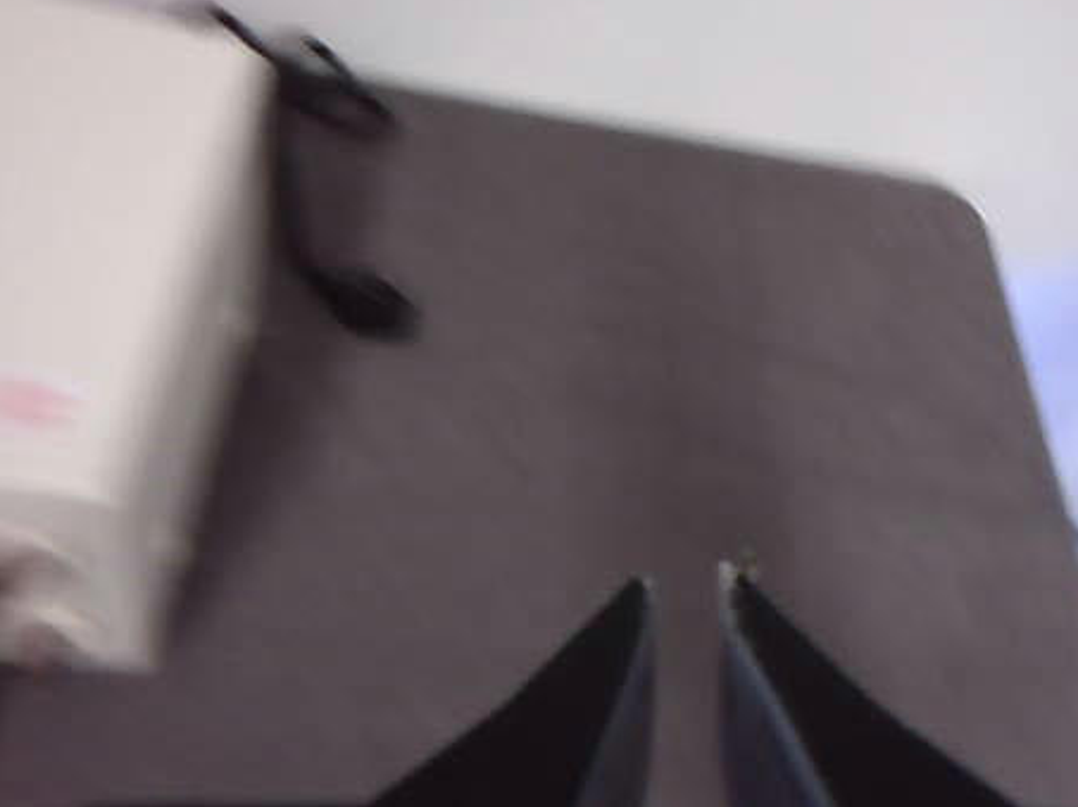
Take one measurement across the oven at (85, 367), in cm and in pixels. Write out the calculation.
Real size ~ 24.4 cm
Edge pixels: (75, 661), (98, 9)
Size in the image = sqrt((98 - 75)**2 + (661 - 9)**2) = 652 px
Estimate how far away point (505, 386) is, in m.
0.618
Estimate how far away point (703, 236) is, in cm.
73.4
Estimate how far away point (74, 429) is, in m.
0.316
